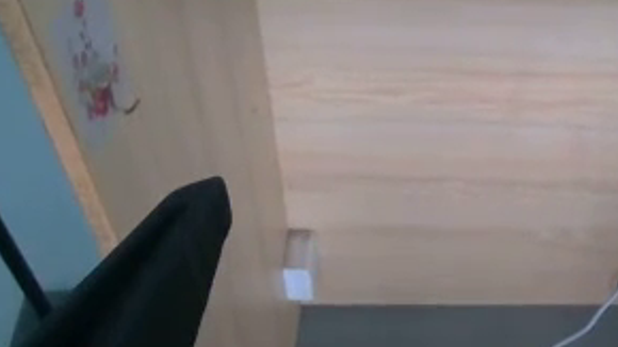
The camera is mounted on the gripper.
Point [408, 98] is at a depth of 100.2 centimeters.
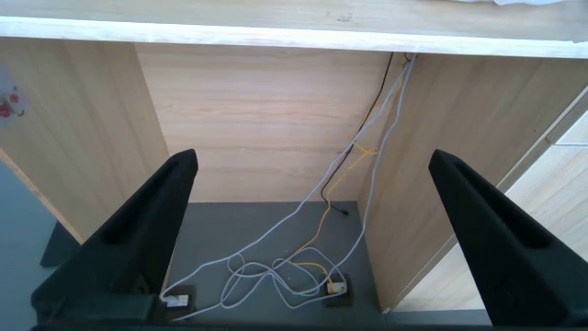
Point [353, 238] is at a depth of 128.6 centimeters.
